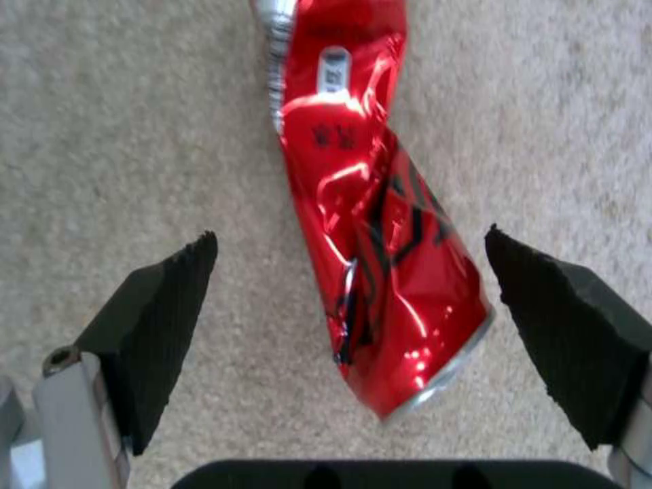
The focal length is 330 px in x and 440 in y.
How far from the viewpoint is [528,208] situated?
17.4 centimetres

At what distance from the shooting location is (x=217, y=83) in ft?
0.430

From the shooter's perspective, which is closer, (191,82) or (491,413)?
(191,82)

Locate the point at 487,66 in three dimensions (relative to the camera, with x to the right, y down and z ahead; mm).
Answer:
(81, -69, 167)

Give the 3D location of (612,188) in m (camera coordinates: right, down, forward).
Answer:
(0.166, -0.025, 0.191)

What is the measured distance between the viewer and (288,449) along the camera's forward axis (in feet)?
0.461

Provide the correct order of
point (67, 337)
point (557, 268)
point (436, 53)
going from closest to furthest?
point (557, 268)
point (67, 337)
point (436, 53)

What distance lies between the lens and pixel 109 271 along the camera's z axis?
0.398ft

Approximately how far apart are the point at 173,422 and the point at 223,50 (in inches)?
4.40

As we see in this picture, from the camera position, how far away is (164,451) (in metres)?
0.127

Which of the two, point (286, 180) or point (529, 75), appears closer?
point (286, 180)

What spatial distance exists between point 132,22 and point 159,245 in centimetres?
6.3

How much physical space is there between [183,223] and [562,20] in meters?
0.210

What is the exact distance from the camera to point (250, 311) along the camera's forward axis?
0.136 metres

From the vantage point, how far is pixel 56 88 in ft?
0.381

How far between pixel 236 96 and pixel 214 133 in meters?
0.014

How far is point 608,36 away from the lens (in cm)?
18.9
